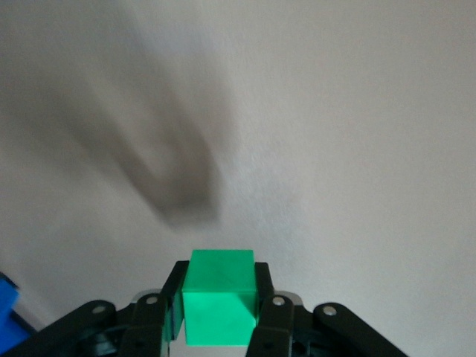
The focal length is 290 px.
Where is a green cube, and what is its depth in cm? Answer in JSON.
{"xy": [219, 290], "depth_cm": 12.9}
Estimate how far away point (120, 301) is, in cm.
21.9
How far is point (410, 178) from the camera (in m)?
0.21
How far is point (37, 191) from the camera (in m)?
0.17
